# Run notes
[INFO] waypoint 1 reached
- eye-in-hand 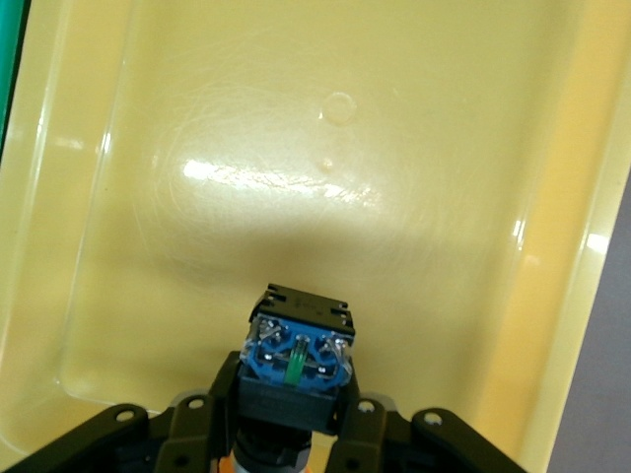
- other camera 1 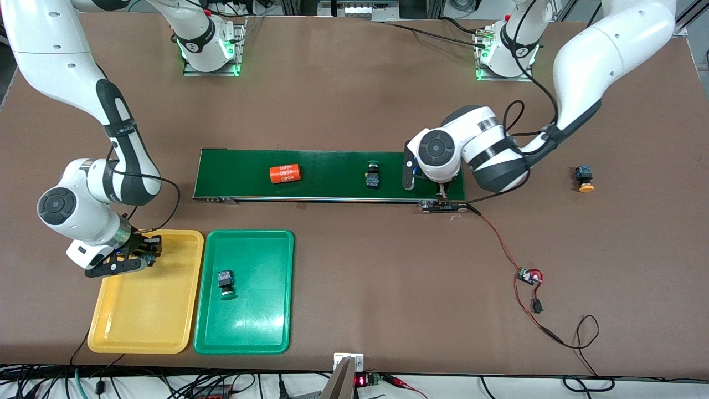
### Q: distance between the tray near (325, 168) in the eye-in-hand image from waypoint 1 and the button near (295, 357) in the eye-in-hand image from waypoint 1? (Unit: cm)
9.8 centimetres

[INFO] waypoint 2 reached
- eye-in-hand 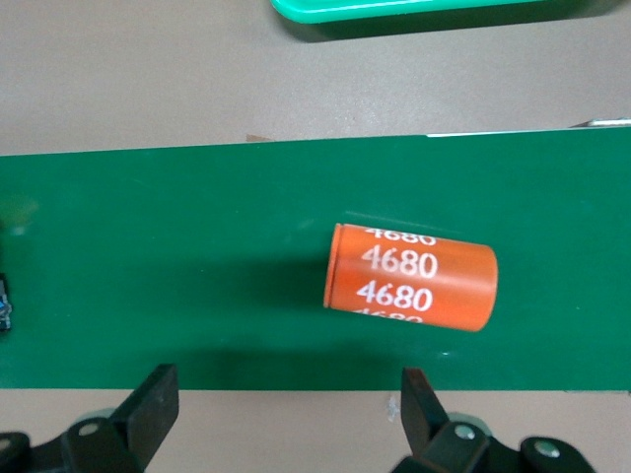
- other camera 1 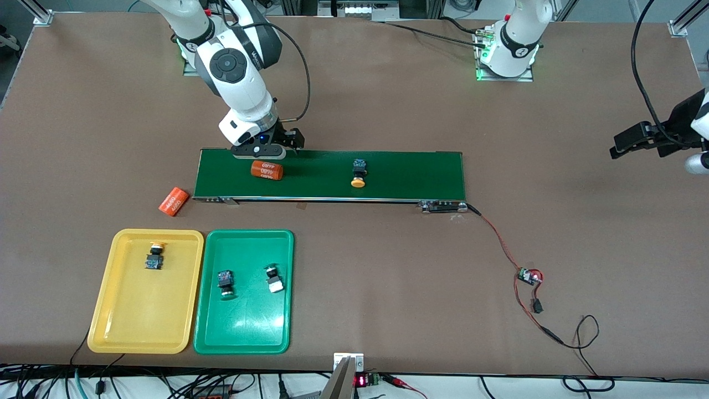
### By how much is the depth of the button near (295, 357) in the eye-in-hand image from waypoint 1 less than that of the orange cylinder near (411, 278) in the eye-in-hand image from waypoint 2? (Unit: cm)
4.5 centimetres

